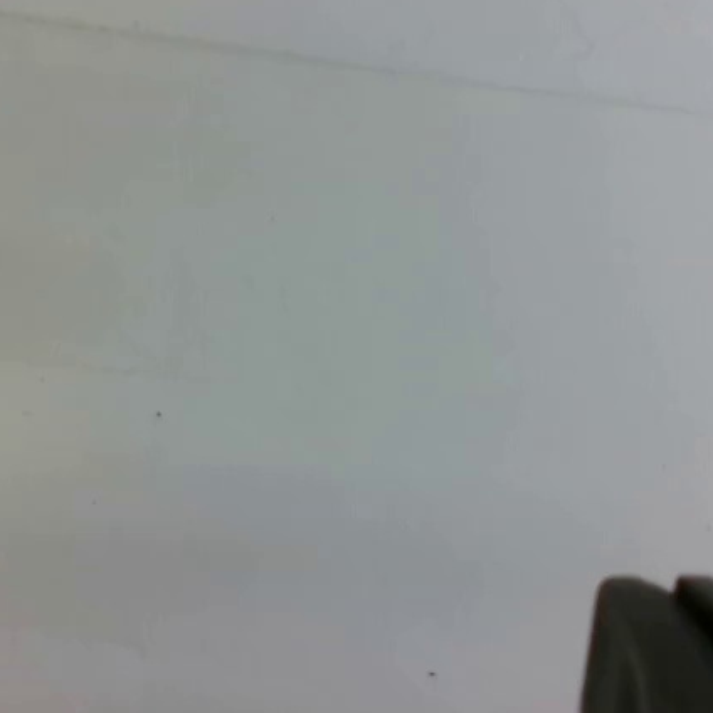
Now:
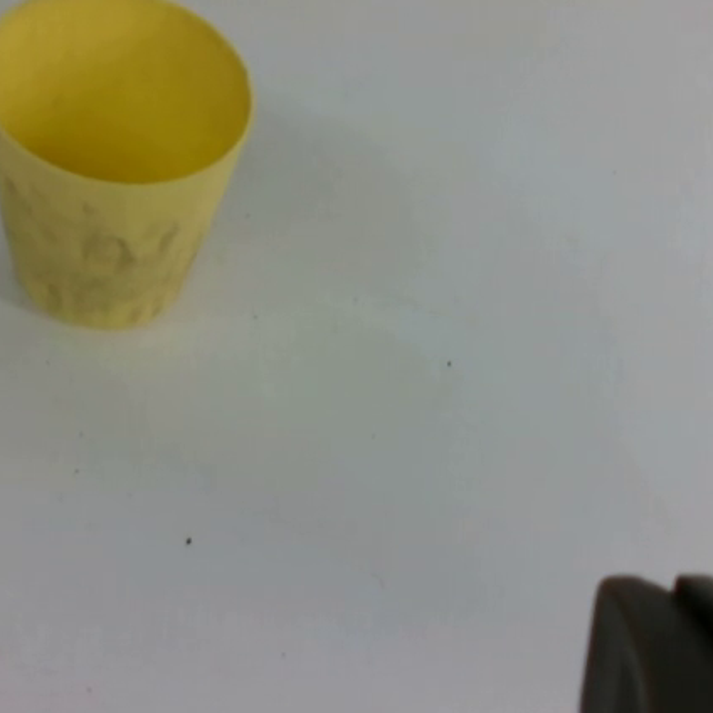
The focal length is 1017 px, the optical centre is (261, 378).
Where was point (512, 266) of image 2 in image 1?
[195, 315]
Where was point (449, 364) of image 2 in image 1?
[155, 415]
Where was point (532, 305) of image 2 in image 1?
[224, 344]
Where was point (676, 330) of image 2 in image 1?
[368, 333]
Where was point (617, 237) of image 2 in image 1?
[289, 270]
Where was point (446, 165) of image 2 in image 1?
[105, 245]
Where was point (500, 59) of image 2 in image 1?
[135, 150]
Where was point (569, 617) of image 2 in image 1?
[345, 620]
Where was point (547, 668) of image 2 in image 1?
[338, 678]
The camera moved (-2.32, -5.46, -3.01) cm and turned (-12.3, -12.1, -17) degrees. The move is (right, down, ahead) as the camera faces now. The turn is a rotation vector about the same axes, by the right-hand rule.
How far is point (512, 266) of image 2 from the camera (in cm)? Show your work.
Same point in image 1: (195, 315)
Lens distortion: small
Corrected for the turn = (195, 315) rotated by (12.3, 12.1, 17) degrees = (466, 105)
Disparity in y = 105 - 266 = -161 px
Pixels from centre = 105 - 378 = -273 px
Depth = (focal length × move down - pixels from centre × move ahead) / disparity = (1017 × (-5.46) - (-273) × (-3.01)) / (-161) = (-5552.82 - 821.73) / (-161) = -6374.55 / (-161) = 39.6 cm
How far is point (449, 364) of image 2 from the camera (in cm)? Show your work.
Same point in image 1: (155, 415)
Lens distortion: small
Corrected for the turn = (155, 415) rotated by (12.3, 12.1, 17) degrees = (395, 196)
Disparity in y = 196 - 364 = -168 px
Pixels from centre = 196 - 378 = -182 px
Depth = (focal length × move down - pixels from centre × move ahead) / disparity = (1017 × (-5.46) - (-182) × (-3.01)) / (-168) = (-5552.82 - 547.82) / (-168) = -6100.64 / (-168) = 36.3 cm
